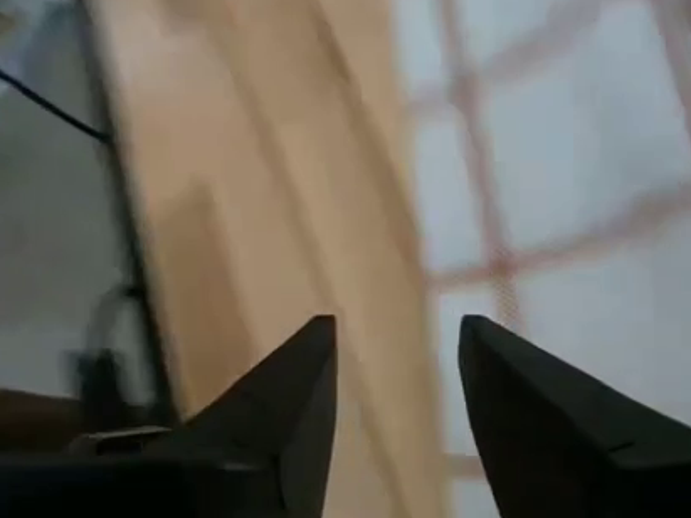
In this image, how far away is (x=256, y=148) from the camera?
0.23 m

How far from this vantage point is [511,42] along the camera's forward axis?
0.564 feet

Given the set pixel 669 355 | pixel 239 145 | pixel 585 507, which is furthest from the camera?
pixel 239 145

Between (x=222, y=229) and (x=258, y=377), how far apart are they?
0.544 feet

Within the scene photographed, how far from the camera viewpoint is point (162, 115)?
267 mm

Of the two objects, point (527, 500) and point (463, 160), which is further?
point (463, 160)

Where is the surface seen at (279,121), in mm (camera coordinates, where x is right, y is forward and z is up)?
(-27, 225, 57)

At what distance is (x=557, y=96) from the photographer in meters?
0.16

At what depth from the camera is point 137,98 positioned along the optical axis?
28.0cm

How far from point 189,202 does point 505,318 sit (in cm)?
15.3

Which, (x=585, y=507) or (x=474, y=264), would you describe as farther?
(x=474, y=264)

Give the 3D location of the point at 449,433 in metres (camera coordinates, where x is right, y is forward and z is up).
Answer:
(0.033, 0.170, -0.054)

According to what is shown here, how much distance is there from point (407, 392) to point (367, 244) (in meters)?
0.05

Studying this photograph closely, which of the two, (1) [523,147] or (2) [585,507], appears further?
(1) [523,147]

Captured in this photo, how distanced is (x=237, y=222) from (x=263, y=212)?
1.4 centimetres

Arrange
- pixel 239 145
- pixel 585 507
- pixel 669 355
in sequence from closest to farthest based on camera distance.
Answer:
pixel 585 507 < pixel 669 355 < pixel 239 145

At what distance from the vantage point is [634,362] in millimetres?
144

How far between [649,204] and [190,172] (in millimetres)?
188

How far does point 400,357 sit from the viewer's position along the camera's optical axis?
18.3 cm

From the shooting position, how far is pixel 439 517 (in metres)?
0.17

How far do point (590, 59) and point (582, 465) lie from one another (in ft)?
0.44

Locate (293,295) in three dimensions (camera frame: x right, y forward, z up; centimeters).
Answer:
(-2.0, 21.0, -1.4)

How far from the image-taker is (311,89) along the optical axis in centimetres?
21.7
